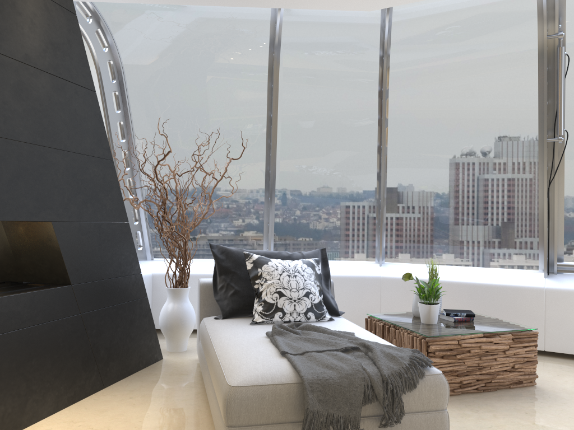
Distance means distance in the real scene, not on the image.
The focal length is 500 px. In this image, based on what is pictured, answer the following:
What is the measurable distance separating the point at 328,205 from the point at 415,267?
1.16 m

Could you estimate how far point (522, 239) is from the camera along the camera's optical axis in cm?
500

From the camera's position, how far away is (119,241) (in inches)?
142

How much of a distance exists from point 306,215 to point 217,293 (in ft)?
6.39

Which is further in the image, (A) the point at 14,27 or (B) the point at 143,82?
(B) the point at 143,82

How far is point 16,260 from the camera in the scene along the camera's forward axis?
3.16 metres

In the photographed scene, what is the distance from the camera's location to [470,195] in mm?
5125

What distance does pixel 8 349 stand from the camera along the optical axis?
2.66 m

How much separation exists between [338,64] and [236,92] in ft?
3.58

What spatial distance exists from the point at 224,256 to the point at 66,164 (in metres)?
1.40

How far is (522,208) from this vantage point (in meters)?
4.92

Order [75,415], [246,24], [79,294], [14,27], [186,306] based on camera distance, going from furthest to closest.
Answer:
[246,24]
[186,306]
[79,294]
[75,415]
[14,27]

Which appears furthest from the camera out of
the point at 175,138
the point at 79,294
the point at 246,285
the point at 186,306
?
the point at 175,138

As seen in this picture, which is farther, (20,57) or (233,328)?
(233,328)

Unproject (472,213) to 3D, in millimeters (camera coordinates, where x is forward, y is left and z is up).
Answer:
(5159, -1929, 15)

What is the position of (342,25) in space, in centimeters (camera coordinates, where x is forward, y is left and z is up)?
(485, -54, 185)

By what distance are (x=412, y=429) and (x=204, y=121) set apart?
3764 millimetres

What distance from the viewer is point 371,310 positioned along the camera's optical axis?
206 inches

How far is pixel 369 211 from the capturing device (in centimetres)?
562

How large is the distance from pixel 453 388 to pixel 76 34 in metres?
3.42

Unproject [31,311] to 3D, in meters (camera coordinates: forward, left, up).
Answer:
(2.81, 1.44, -0.55)

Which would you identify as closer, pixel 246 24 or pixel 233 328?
pixel 233 328

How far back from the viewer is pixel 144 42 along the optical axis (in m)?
4.94
